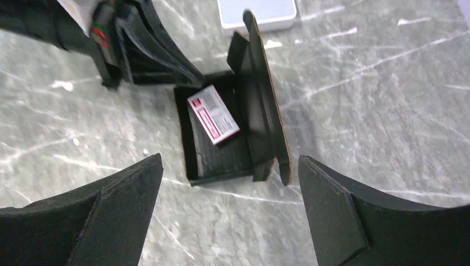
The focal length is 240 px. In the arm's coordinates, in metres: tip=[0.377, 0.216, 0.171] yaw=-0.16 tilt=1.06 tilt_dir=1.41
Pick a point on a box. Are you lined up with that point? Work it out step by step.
Box: pixel (240, 158)
Where the gripper would land if lowered straight down: (234, 169)
Offset right in the picture ≈ 0.009 m
Offset up in the picture ≈ 0.016 m
Picture right, in the arm's axes = (cos(yaw), sin(yaw)) = (cos(-0.16), sin(-0.16)) = (0.987, -0.159)
Picture up, in the arm's axes = (-sin(yaw), cos(yaw)) = (0.159, 0.987)
Move = offset right · picture right + offset up · picture up = 0.009 · (0.987, -0.159) + 0.016 · (0.159, 0.987) = (0.011, 0.014) m
New position = tip + move = (0.377, 0.216) + (0.011, 0.014) = (0.388, 0.230) m
Length of the move = √(0.011² + 0.014²) = 0.018 m
Lined up (within 0.02 m)? 0.018 < 0.02, so yes
